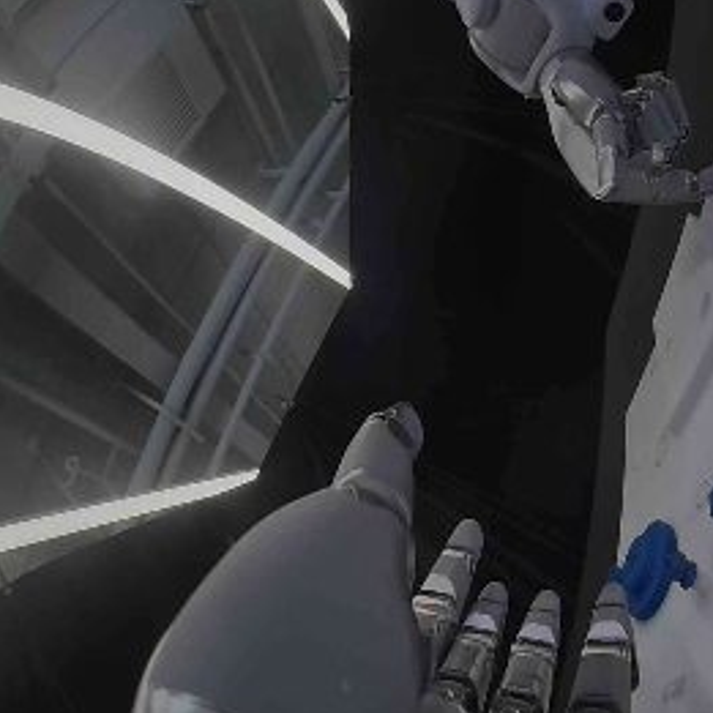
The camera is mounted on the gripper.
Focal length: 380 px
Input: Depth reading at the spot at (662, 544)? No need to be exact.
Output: 17cm
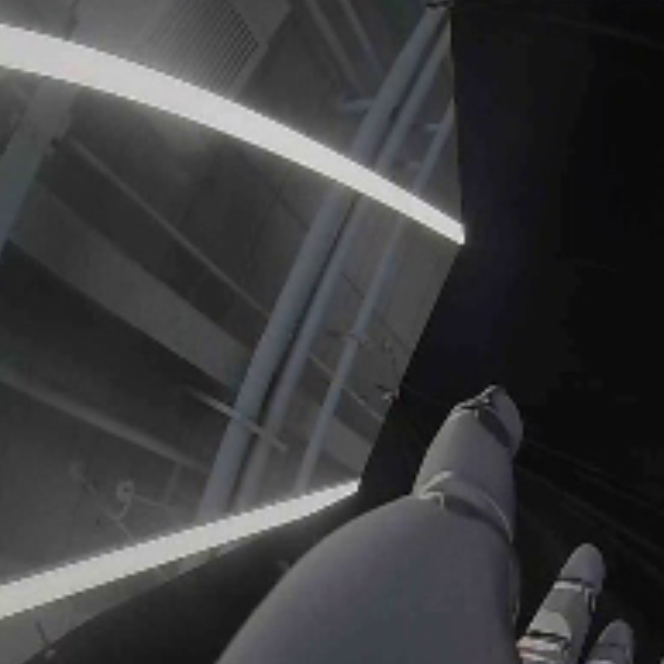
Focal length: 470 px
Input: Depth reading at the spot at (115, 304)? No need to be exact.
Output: 238cm
